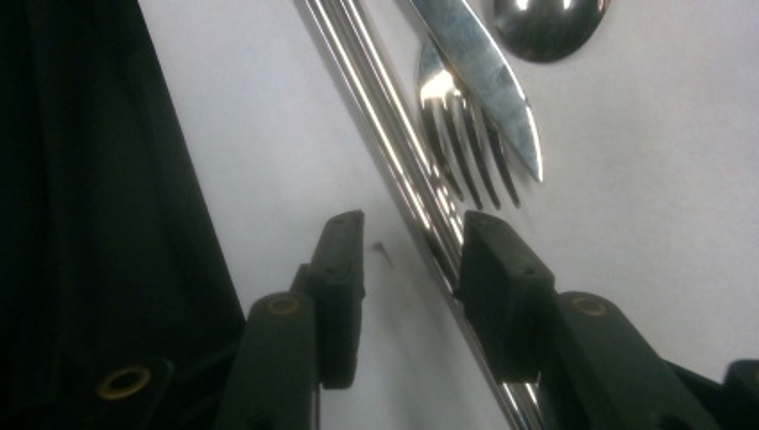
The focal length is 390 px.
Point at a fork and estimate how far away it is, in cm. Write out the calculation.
Pixel: (457, 126)
Opposite edges: (421, 56), (496, 206)
Size in the image = √((496 − 421)² + (206 − 56)²) = 168 px
Real size ≈ 5.4 cm
Depth = focal length × real size / size in the image = 390 × 5.4 / 168 = 12.5 cm
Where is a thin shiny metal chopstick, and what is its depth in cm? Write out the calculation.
Pixel: (514, 398)
Opposite edges: (415, 218), (452, 200)
Size in the image = √((452 − 415)² + (218 − 200)²) = 41 px
Real size ≈ 1.3 cm
Depth = focal length × real size / size in the image = 390 × 1.3 / 41 = 12.4 cm
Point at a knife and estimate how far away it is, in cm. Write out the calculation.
Pixel: (459, 33)
Opposite edges: (470, 94), (509, 67)
Size in the image = √((509 − 470)² + (94 − 67)²) = 47 px
Real size ≈ 1.5 cm
Depth = focal length × real size / size in the image = 390 × 1.5 / 47 = 12.4 cm
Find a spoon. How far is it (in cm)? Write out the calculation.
Pixel: (546, 27)
Opposite edges: (498, 31), (593, 31)
Size in the image = 593 − 498 = 95 px
Real size ≈ 3.2 cm
Depth = focal length × real size / size in the image = 390 × 3.2 / 95 = 13.1 cm
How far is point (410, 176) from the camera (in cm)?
12.5
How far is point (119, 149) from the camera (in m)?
0.176
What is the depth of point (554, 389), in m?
0.065
